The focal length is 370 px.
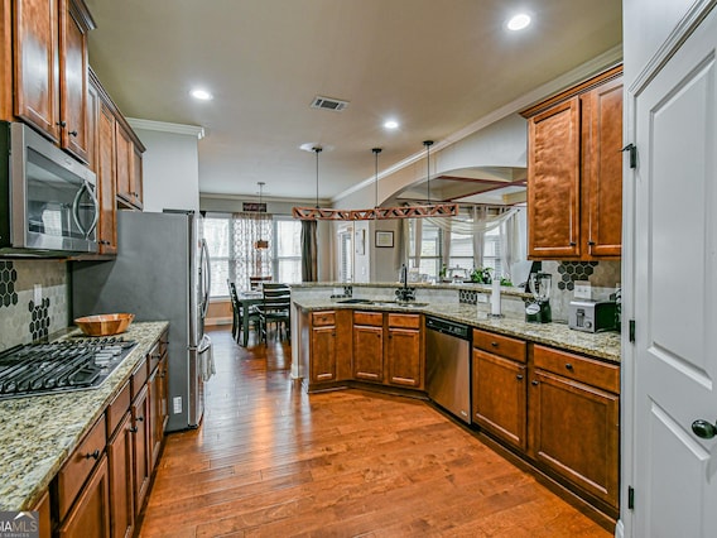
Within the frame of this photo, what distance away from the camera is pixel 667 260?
128 cm

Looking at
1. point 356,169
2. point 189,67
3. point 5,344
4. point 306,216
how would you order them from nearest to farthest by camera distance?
point 5,344
point 189,67
point 306,216
point 356,169

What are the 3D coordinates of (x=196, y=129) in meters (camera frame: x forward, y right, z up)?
(4.01, -1.74, 1.50)

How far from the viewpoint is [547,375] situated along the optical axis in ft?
7.20

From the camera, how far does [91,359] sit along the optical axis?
1.72m

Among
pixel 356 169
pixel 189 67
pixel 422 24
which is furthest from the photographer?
pixel 356 169

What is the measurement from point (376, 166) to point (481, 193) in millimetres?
2444

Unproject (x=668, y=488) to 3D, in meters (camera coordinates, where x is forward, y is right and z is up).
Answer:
(1.28, 1.08, -0.76)

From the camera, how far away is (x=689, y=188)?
1.14 metres

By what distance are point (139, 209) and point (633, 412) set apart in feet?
12.5

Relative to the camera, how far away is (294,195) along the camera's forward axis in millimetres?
8147

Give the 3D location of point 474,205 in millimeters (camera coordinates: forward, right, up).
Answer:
(7685, 2394, 1323)

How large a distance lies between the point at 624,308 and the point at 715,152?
33.0 inches

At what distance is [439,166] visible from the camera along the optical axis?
463 centimetres

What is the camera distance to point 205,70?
2.81 m

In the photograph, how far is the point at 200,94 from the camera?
3.21 meters

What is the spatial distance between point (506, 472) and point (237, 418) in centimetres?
213

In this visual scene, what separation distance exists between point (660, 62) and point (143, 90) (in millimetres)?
3471

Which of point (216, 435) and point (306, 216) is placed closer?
point (216, 435)

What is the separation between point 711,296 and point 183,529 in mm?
2353

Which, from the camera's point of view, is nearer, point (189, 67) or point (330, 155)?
point (189, 67)

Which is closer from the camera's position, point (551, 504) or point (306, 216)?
point (551, 504)

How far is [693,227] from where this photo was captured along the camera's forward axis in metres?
1.11
